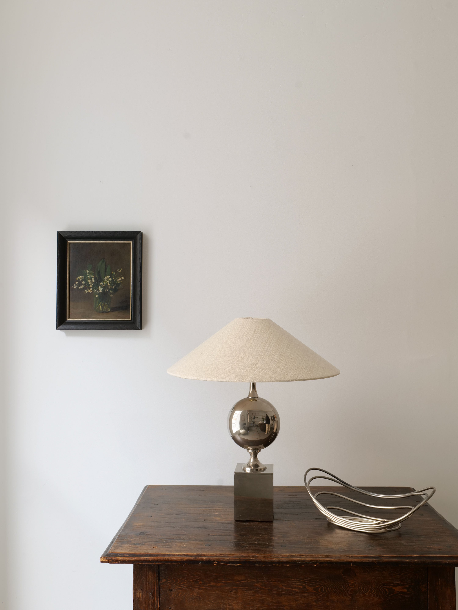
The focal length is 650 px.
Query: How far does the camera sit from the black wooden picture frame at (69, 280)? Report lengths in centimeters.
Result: Roughly 228.9 centimeters.
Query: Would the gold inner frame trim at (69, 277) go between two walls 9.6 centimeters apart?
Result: no
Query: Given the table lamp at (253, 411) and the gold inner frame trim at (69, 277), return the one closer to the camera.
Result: Looks like the table lamp.
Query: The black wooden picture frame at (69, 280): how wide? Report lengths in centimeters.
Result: Looks like 29.2 centimeters.
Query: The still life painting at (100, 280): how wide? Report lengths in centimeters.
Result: I'd put it at 29.3 centimeters.
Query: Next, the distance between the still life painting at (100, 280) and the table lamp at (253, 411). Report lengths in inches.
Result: It comes to 30.3 inches.
